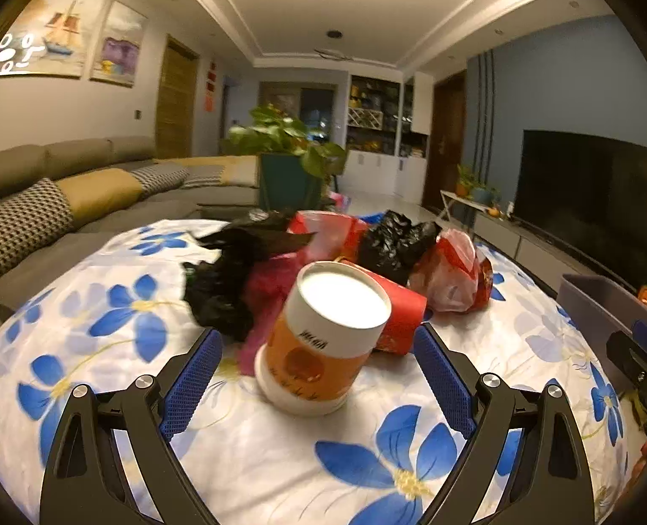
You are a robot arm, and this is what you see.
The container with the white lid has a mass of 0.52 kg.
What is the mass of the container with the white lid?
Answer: 0.52 kg
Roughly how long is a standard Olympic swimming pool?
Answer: An Olympic swimming pool is 50 metres long.
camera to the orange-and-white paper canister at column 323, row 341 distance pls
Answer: Depth: 12.2 cm.
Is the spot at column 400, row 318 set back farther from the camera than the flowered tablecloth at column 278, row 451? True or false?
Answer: True
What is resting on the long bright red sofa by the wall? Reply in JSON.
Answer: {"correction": "the sofa is grey, not bright red", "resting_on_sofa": "cushions"}
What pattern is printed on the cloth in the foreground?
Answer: Large blue flowers
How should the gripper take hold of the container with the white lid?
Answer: Gently around its sides, without crushing
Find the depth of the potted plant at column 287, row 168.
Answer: I'd say 58.2 cm.
